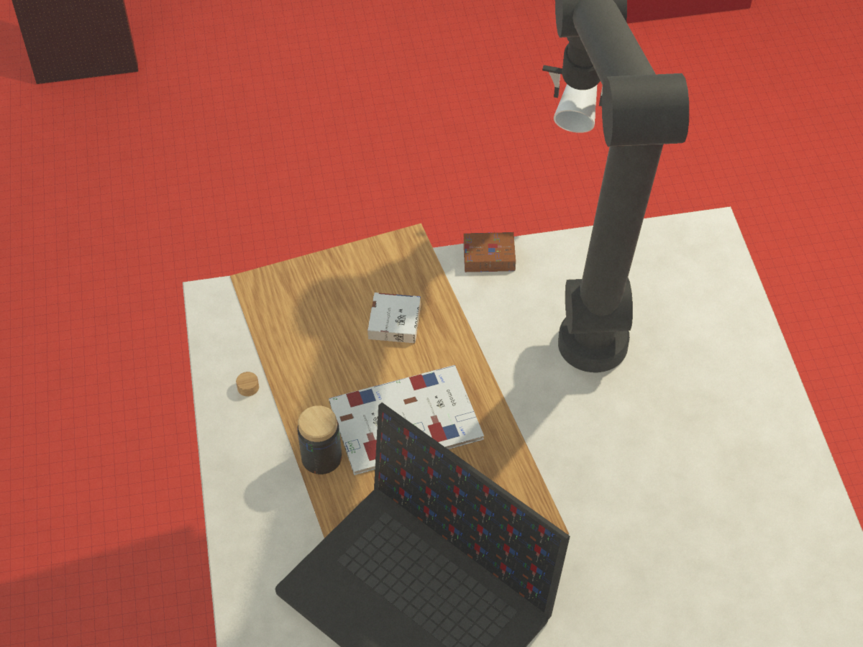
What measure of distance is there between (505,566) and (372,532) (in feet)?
0.732

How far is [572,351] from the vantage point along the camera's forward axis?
2440 millimetres

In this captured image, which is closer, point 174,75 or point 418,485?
point 418,485

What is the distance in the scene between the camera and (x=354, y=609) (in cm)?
217.6

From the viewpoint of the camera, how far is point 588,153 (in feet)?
12.522

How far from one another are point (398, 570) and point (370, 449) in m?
0.224

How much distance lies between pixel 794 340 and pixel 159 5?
2034 mm

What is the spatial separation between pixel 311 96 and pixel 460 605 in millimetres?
2087

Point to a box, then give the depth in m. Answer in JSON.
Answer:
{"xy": [394, 318], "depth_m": 2.494}

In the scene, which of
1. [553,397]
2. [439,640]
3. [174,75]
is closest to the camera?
[439,640]

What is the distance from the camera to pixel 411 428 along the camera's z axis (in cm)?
212.2

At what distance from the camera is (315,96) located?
12.966ft

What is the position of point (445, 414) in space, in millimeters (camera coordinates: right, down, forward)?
(23, 149, 2391)

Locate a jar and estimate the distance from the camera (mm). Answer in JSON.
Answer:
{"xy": [319, 440], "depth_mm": 2254}

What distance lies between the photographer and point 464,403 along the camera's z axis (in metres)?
2.404

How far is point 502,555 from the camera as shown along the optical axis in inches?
84.64

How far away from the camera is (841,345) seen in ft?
11.256

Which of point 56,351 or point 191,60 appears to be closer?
point 56,351

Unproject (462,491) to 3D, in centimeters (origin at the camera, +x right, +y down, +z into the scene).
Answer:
(4.6, 24.4, 212.3)
